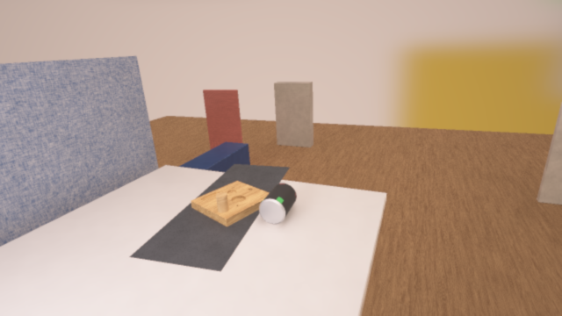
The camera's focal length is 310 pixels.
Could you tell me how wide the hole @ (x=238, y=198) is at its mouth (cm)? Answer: 4.3
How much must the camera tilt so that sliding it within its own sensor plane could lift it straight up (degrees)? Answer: 20
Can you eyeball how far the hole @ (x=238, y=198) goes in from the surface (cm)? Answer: 0.9
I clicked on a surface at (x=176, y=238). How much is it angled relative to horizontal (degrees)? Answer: 0
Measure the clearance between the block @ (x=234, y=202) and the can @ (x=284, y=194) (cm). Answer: 1.3
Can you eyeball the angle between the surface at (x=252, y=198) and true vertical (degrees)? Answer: 89
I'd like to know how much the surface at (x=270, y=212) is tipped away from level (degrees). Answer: 90
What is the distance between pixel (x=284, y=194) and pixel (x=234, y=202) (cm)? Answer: 16.1
